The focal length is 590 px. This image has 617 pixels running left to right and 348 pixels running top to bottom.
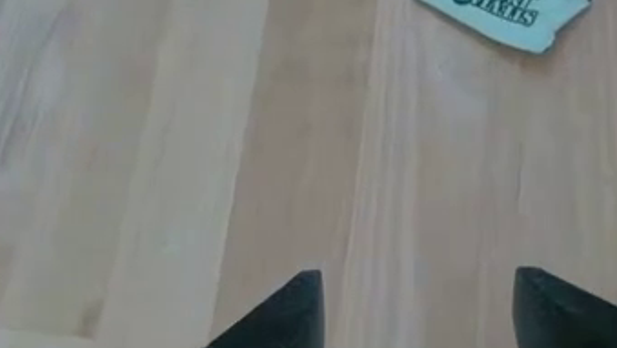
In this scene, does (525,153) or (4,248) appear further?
(4,248)

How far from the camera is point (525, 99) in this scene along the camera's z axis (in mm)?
207

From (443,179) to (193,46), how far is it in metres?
0.12

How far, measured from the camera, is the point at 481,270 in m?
0.19

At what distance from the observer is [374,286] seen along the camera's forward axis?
0.20 metres

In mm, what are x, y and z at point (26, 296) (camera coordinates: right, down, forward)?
(-113, 49, 245)

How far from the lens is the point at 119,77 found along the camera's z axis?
26.7cm

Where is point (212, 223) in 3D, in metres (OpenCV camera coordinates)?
(-0.036, 0.019, 0.230)

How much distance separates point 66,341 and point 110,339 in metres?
0.02

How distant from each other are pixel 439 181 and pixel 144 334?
12.3 centimetres

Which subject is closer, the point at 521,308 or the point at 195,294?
the point at 521,308

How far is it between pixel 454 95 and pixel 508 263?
65 millimetres

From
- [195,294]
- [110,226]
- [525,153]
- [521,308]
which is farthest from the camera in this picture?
[110,226]

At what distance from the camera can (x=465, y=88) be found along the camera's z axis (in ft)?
0.71

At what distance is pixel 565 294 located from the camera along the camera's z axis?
0.09 m

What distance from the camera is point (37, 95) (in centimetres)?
27.8

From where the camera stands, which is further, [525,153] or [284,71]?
[284,71]

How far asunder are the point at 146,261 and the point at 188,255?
1.8cm

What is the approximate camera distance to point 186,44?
10.30 inches

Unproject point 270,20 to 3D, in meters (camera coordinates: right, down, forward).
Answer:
(-0.016, -0.064, 0.252)

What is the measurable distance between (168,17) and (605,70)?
18.4 centimetres

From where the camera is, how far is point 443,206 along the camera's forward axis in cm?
20.4

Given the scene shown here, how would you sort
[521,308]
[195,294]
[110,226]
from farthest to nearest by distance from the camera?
1. [110,226]
2. [195,294]
3. [521,308]
